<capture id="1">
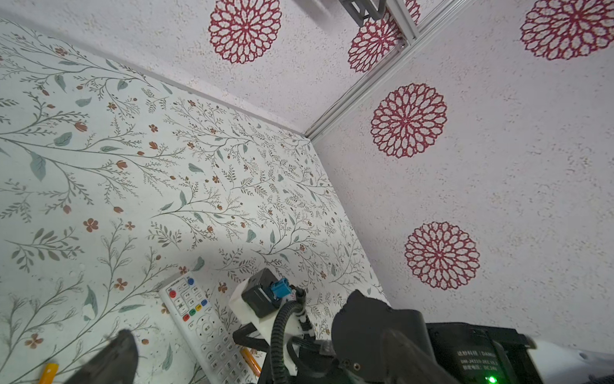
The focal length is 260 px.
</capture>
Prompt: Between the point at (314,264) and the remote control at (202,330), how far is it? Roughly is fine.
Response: 31 cm.

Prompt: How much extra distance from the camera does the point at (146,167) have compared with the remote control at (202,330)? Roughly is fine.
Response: 6 cm.

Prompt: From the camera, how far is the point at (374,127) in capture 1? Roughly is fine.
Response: 91 cm.

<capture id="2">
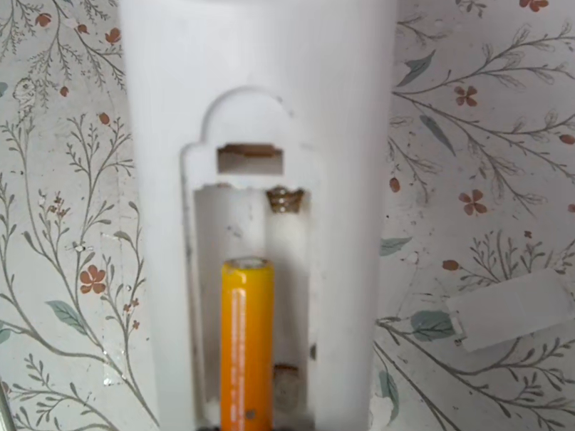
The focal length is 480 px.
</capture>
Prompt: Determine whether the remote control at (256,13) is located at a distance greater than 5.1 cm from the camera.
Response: Yes.

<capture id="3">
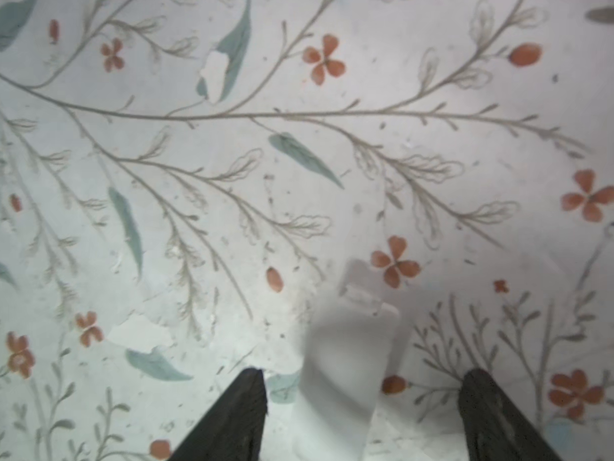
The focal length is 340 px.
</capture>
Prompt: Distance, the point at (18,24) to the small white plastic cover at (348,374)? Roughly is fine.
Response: 19 cm.

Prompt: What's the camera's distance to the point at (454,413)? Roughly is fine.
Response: 10 cm.

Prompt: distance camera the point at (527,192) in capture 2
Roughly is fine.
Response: 27 cm.

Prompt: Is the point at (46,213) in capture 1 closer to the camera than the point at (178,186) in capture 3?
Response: No.

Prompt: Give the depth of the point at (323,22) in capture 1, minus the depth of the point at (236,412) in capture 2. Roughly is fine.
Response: 58 cm.

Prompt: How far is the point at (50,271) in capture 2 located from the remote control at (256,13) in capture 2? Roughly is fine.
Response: 24 cm.

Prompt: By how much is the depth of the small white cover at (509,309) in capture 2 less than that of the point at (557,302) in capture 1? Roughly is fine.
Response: 41 cm.

